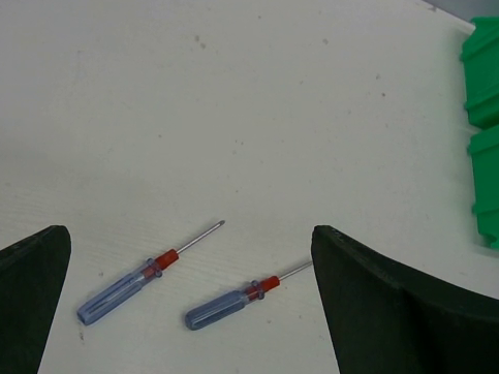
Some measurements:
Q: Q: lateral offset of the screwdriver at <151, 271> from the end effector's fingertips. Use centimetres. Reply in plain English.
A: Centering the tool tip on the screwdriver at <151, 271> calls for a sideways translation of 4.3 centimetres to the left.
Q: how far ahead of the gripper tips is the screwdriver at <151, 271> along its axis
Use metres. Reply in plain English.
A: Only counting the approach direction, the screwdriver at <151, 271> is forward of the fingertip plane by 0.093 metres.
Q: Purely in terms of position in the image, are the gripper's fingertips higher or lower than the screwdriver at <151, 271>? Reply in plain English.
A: The gripper's fingertips are higher in the image.
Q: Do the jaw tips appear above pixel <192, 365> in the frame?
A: Yes.
